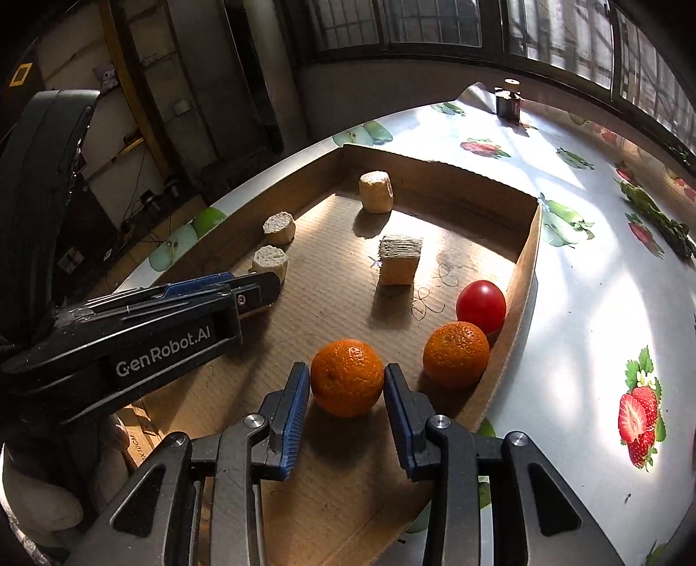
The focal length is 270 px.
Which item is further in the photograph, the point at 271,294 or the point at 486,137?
the point at 486,137

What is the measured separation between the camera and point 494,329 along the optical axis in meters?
0.123

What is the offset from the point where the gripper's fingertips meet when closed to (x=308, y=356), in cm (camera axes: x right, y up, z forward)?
(-2.1, 0.5, 1.8)

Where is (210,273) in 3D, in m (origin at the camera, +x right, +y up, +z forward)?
(-0.107, 0.022, 0.194)

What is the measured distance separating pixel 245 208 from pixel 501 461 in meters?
0.227

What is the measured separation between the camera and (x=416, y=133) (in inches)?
13.06

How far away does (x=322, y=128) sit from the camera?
1620mm

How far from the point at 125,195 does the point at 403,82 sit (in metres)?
1.814

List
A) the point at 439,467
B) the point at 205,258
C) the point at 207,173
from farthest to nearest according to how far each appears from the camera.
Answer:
the point at 207,173
the point at 205,258
the point at 439,467

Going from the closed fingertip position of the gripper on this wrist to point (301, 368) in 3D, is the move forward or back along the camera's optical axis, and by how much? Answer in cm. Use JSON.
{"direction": "back", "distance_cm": 1.9}

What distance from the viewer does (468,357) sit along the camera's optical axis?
4.17 inches

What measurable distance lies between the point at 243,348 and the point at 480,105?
0.639m

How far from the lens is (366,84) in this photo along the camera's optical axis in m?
1.159

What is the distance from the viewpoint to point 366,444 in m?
0.114

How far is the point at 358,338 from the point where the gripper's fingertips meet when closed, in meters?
0.026

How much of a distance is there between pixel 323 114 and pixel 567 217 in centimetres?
182.3

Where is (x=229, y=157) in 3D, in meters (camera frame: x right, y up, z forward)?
(-0.684, 0.857, 1.332)

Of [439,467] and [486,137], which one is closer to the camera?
[439,467]

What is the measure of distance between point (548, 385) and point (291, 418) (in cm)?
13.8

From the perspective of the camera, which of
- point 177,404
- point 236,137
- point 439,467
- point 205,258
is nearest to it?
point 439,467

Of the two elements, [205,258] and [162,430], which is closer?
[162,430]

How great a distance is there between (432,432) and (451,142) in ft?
1.233

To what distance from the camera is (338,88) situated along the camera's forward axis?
4.214ft

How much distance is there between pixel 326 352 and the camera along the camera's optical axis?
11.6 centimetres

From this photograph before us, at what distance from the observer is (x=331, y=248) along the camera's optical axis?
0.197 metres

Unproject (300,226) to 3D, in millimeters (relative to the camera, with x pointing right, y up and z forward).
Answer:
(-37, 63, 220)

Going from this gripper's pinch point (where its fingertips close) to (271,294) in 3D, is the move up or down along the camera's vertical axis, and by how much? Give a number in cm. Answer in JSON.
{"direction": "up", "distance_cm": 4.0}
